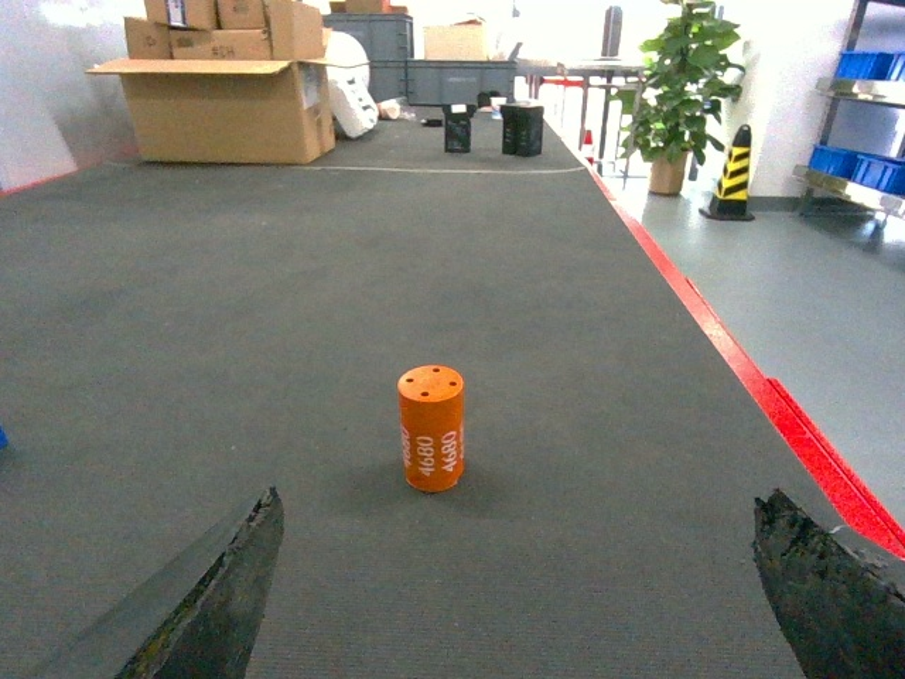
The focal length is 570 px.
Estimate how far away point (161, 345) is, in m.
0.597
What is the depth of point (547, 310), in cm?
69.3
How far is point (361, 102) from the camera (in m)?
1.929
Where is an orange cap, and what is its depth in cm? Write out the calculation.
Location: (431, 429)
Opposite edges: (430, 364), (430, 492)
Size in pixels = 492 − 364 = 128 px
True size ≈ 9.1 cm
Depth = focal length × true size ÷ size in pixels = 570 × 9.1 ÷ 128 = 40.5 cm
